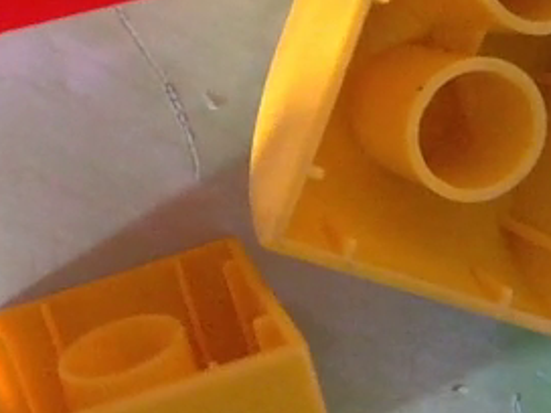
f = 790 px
| 3D dist pixel (x=549, y=288) to pixel (x=199, y=84) | 1.6 inches |
| pixel (x=454, y=223) depth value | 3.2 inches |
| distance between pixel (x=454, y=223) and pixel (x=136, y=73) | 1.5 inches |
| distance from camera to pixel (x=27, y=353) | 3.4 inches |
| camera-to-pixel (x=136, y=73) distance | 3.4 inches |
| depth reading for pixel (x=549, y=288) | 3.1 inches |
| pixel (x=90, y=231) ↔ pixel (x=27, y=353) distance | 0.6 inches |
